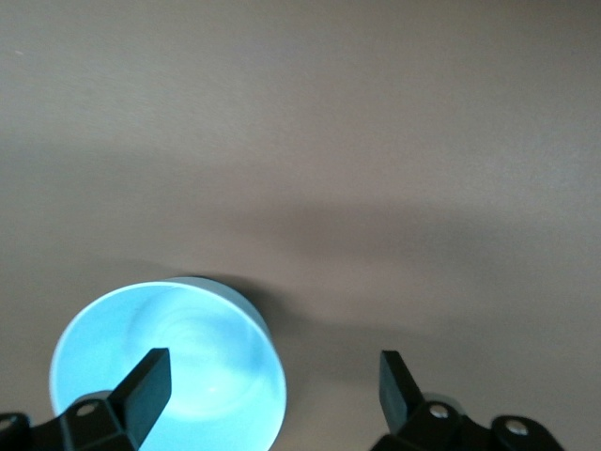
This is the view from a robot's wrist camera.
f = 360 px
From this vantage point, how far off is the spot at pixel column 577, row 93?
Around 20.0 centimeters
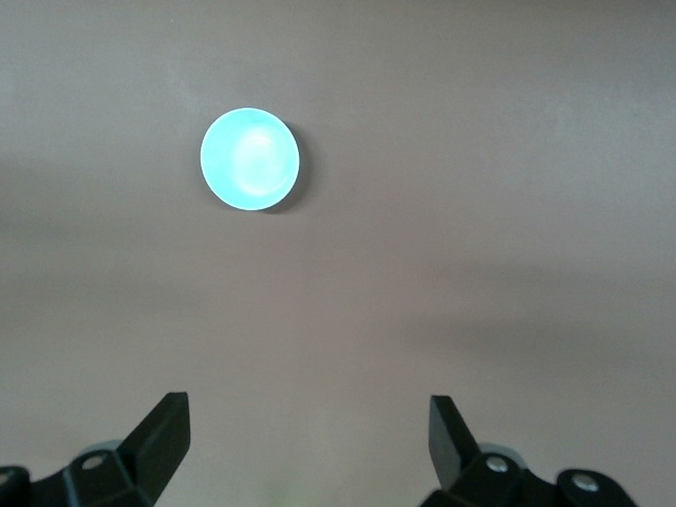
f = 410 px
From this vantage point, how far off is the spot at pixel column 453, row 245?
Around 53.9 centimeters
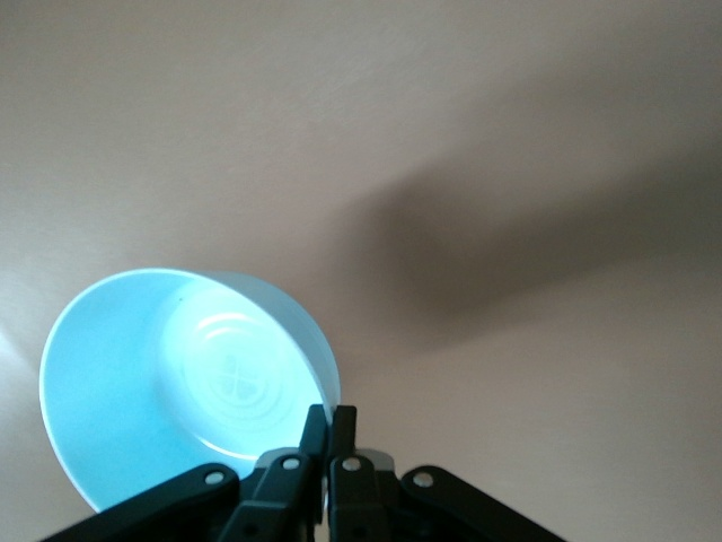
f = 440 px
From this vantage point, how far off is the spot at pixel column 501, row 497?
Around 37.0 centimeters
